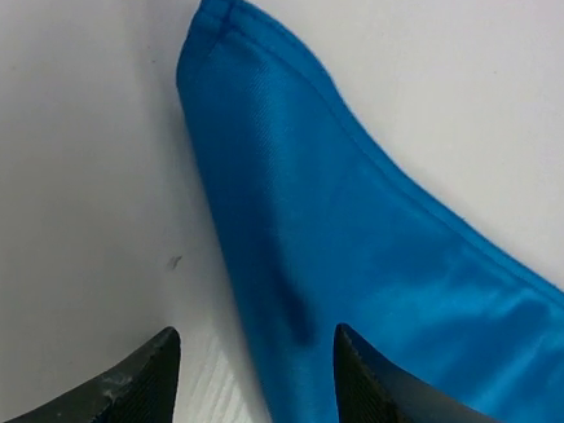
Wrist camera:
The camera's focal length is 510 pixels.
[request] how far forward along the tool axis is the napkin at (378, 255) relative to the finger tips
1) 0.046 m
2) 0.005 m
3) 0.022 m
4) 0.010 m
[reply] 1
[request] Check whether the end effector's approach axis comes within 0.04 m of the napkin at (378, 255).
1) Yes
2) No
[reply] 2
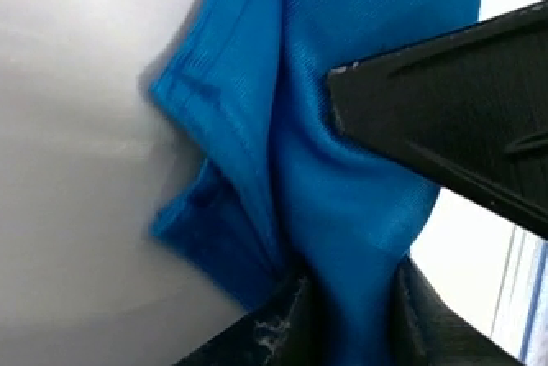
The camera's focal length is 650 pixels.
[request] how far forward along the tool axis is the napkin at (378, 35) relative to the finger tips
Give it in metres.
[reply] 0.021 m
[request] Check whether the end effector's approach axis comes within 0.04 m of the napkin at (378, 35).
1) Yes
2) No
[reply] 2
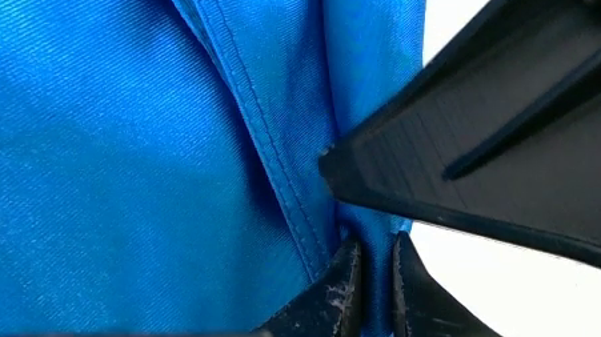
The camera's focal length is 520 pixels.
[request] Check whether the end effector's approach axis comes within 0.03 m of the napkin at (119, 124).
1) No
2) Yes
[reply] 1
